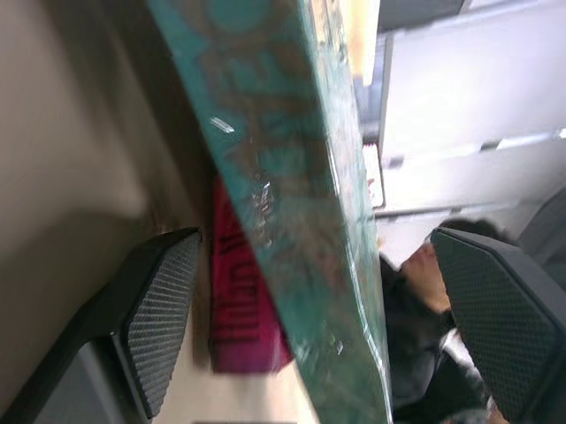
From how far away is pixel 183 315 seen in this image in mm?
84

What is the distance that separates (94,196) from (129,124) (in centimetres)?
2.6

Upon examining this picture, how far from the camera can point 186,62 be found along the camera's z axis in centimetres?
6.8

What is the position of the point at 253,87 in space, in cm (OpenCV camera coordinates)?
(-0.6, -2.6, 6.9)

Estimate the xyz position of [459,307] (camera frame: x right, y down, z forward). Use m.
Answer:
(0.045, 0.024, 0.088)

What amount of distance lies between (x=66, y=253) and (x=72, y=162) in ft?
0.064

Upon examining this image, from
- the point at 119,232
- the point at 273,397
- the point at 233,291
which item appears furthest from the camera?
the point at 273,397

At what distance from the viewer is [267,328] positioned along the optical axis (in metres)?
0.110

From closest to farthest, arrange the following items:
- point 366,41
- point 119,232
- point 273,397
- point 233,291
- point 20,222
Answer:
point 20,222 → point 119,232 → point 233,291 → point 273,397 → point 366,41

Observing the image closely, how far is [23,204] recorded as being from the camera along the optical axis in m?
0.062

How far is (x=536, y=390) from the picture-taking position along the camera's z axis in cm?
6.1

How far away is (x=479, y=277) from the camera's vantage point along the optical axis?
78mm

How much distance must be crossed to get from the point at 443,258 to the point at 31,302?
3.77 inches

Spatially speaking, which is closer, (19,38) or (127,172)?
(19,38)

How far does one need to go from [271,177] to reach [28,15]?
0.188 feet

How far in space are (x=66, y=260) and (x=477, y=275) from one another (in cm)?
8.8

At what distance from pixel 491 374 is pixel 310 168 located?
2.34 inches

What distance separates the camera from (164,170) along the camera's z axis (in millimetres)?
107

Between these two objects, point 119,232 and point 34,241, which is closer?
point 34,241

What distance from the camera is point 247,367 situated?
11.1 cm

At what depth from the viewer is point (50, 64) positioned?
0.070 metres

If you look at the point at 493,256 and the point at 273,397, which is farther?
the point at 273,397

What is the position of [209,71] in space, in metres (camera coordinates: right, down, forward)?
(-0.015, -0.029, 0.069)
